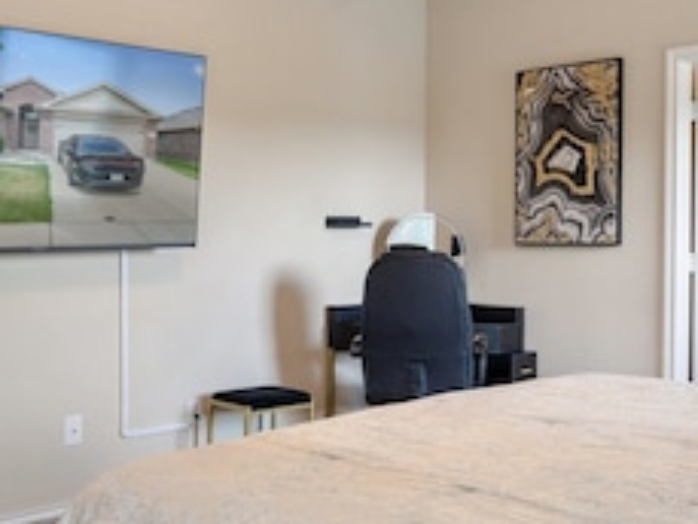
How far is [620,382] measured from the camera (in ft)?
9.04

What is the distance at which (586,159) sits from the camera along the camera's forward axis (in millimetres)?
4667

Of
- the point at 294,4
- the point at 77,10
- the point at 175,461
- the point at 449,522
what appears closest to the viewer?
the point at 449,522

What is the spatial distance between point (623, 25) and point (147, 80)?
7.58 ft

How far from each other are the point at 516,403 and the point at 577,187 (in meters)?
2.51

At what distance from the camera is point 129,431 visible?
13.7ft

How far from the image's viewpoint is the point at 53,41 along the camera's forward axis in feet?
12.0

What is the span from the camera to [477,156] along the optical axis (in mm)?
5157

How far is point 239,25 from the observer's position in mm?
4534

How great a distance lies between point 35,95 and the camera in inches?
142

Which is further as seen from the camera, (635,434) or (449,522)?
(635,434)

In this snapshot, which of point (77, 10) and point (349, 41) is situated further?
point (349, 41)

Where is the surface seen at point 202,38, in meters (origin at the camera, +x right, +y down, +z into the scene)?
(-0.67, -1.05, 4.39)

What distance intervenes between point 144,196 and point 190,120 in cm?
39

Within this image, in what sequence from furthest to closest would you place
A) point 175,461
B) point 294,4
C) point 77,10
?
point 294,4
point 77,10
point 175,461

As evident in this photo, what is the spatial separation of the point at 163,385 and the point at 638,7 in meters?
2.89

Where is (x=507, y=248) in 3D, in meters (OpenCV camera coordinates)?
(0.88, -0.08, 5.04)

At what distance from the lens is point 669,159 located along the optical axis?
436 cm

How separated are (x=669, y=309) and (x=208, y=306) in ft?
7.18

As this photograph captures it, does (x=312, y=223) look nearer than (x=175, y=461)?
No

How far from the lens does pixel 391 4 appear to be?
5.23 metres

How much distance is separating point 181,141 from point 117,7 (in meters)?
0.64

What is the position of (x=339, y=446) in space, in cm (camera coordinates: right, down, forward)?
(-1, 39, 196)
